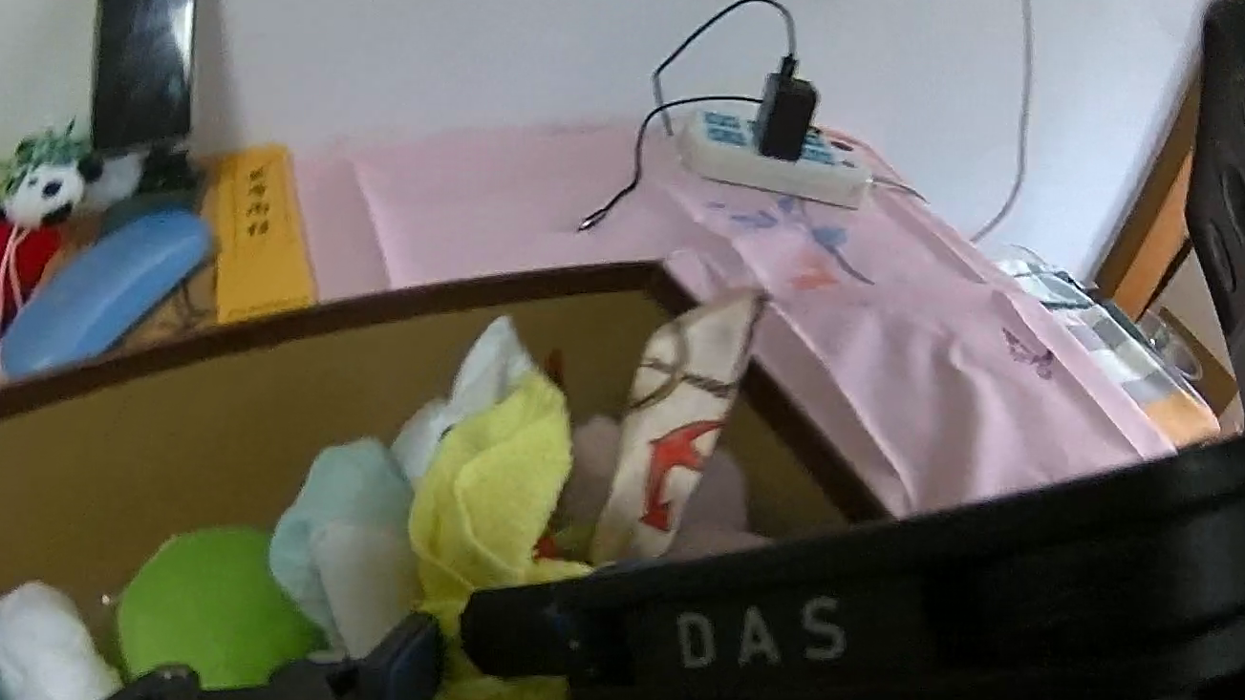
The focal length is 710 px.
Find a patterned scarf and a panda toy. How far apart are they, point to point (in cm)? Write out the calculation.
Patterned scarf: at (676, 431), depth ≈ 20.2 cm
Panda toy: at (57, 179), depth ≈ 33.4 cm
Offset across the image ≈ 38.8 cm
Depth offset = 33.4 − 20.2 = 13.2 cm
Distance = √(offset across the image² + depth offset²) = √(38.8² + 13.2²) = 41.0 cm
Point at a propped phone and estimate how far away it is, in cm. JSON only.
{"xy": [148, 30], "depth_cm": 33.5}
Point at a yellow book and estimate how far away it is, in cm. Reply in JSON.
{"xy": [258, 230], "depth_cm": 40.1}
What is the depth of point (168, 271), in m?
0.337
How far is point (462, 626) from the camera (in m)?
0.149
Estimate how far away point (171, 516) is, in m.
0.211
